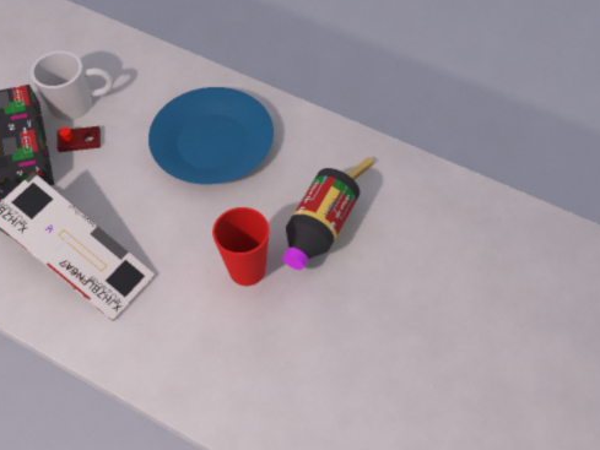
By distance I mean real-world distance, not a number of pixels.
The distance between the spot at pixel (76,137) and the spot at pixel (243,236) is 12.7 inches.
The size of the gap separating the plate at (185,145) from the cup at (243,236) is 4.2 inches.
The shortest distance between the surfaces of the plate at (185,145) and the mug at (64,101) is 3.3 inches.
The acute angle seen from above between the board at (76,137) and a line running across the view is 8 deg.
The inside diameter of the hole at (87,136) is 0.7 inches.
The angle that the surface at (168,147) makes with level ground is 25 deg.
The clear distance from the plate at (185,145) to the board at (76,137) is 2.9 inches.
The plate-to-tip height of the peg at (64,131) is 0.5 inches.
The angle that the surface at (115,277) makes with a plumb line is 68 deg.
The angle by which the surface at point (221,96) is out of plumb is 64 deg.
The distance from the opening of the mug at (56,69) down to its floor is 2.8 inches.
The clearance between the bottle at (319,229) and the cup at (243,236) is 0.8 inches.
